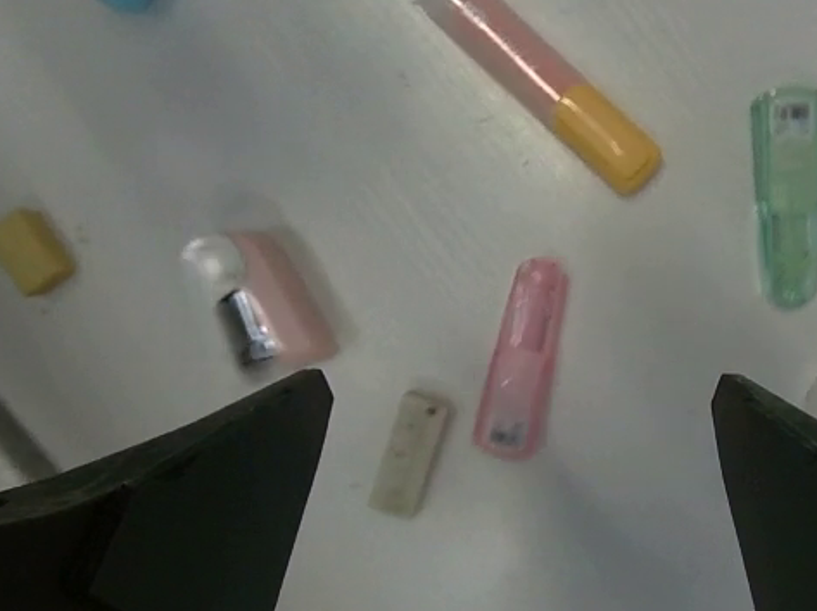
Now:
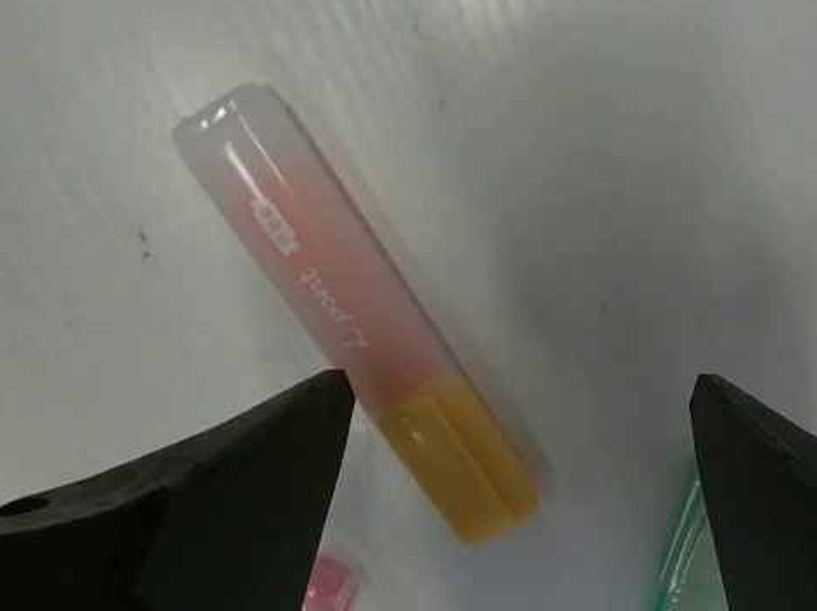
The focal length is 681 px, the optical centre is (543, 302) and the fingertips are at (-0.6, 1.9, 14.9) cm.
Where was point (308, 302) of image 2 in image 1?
[498, 51]
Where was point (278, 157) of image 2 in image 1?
out of view
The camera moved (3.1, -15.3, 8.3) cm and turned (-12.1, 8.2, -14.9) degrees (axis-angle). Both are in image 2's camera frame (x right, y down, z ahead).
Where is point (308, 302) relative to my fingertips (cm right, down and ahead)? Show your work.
Match in image 1: (498, 51)
Lens distortion: small
Corrected for the turn = (498, 51) rotated by (12.1, -8.2, 14.9) degrees = (484, -150)
Parallax in y = -150 - 302 = -452 px
Pixels from centre = -150 - 302 = -452 px
Depth = (focal length × move down - pixels from centre × move ahead) / parallax = (681 × (-15.3) - (-452) × 8.3) / (-452) = (-10419.3 - (-3751.6)) / (-452) = -6667.7 / (-452) = 14.8 cm
Right of the camera = (x - centre x) × depth / focal length = (308 - 543) × 14.8 / 681 = -5.1 cm
Down from the camera = (y - centre y) × depth / focal length = (302 - 302) × 14.8 / 681 = 0.0 cm
Offset = (right, down, depth) - fingertips = (-5.1, 0.0, 14.8) - (-0.6, 1.9, 14.9) = (-4.5, -1.9, -0.1) cm
Between the fingers? maybe
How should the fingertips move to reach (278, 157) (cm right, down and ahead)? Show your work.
Match in image 1: out of view, so can't triangulate
Estimated depth ≈ 14.4 cm
Right of the camera = (x - centre x) × depth / focal length = (278 - 543) × 14.4 / 681 = -5.6 cm
Down from the camera = (y - centre y) × depth / focal length = (157 - 302) × 14.4 / 681 = -3.1 cm
Offset = (right, down, depth) - fingertips = (-5.6, -3.1, 14.4) - (-0.6, 1.9, 14.9) = (-5.0, -5.0, -0.5) cm
Between the fingers? no
